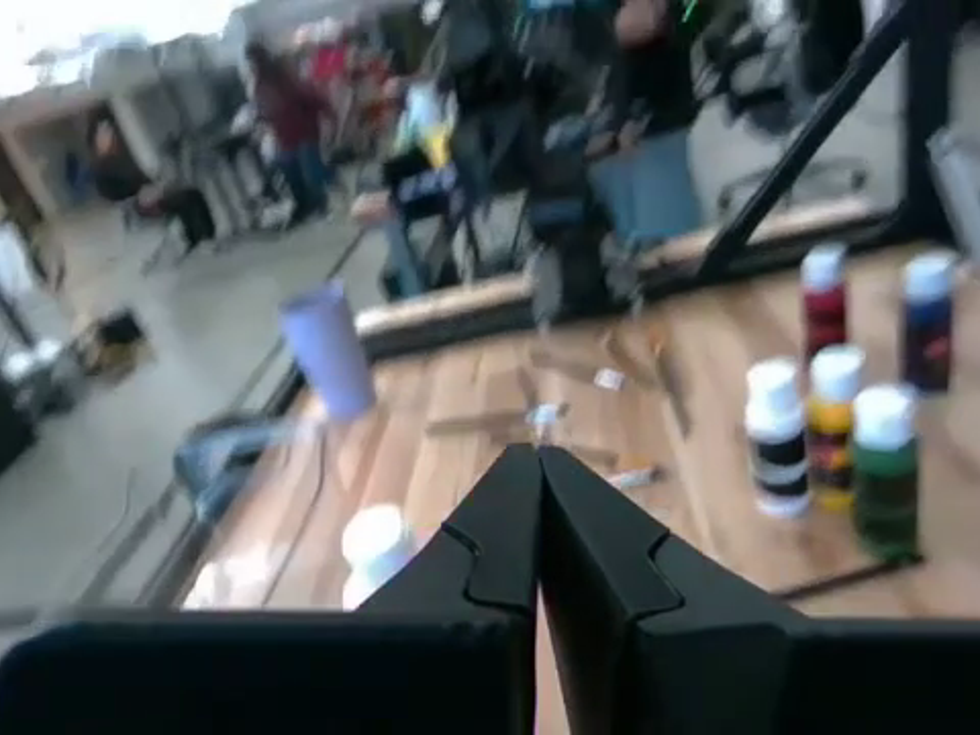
[request] Suppose the paint bottle @ (774, 407) moved straight down the image without any sideways drift. Would it end up in the left half of the frame?
[reply] no
[request] If the image were rotated by two quarter turns, would the paint bottle @ (774, 407) sit on the right or left?
[reply] left
